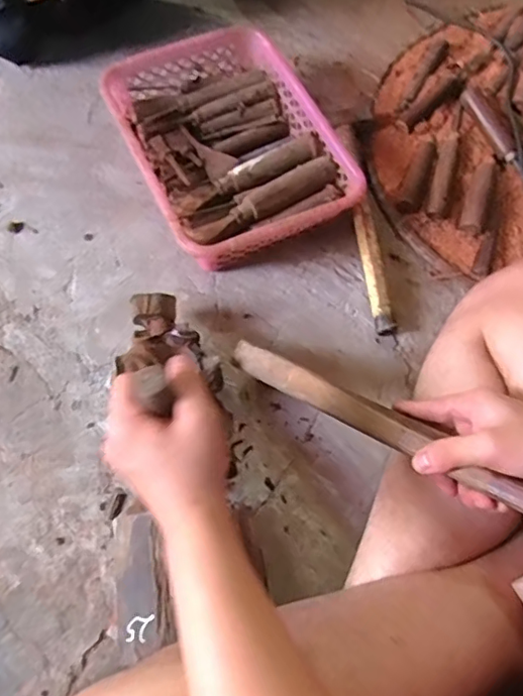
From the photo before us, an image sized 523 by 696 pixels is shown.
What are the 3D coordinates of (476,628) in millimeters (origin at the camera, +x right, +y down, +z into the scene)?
(161, 211, 421)

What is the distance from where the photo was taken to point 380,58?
30.97 inches

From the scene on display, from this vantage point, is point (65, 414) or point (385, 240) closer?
point (65, 414)

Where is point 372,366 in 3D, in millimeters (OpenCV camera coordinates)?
(127, 21, 643)

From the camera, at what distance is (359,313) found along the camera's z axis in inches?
26.26

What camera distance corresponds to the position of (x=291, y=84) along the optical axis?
0.690 m

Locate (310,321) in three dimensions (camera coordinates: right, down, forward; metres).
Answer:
(0.057, -0.031, 0.658)

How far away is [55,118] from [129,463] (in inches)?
22.28

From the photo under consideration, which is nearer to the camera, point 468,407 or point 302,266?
point 468,407

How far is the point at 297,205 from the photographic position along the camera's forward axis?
2.162 feet

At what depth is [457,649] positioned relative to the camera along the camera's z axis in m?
0.407

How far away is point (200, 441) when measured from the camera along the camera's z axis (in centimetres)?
37.1

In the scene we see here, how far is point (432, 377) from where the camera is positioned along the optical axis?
0.496m

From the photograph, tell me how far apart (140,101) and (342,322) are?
0.377 meters

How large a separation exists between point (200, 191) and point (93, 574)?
0.441 m

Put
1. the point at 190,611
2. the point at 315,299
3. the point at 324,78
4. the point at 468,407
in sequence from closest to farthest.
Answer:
the point at 190,611 → the point at 468,407 → the point at 315,299 → the point at 324,78

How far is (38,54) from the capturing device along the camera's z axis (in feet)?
2.658

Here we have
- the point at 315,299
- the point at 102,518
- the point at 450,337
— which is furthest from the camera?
the point at 315,299

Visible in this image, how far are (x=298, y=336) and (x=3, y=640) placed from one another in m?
0.431

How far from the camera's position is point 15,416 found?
622 mm

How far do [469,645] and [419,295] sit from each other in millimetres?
391

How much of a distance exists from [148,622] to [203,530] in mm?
153

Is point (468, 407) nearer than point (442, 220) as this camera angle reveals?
Yes
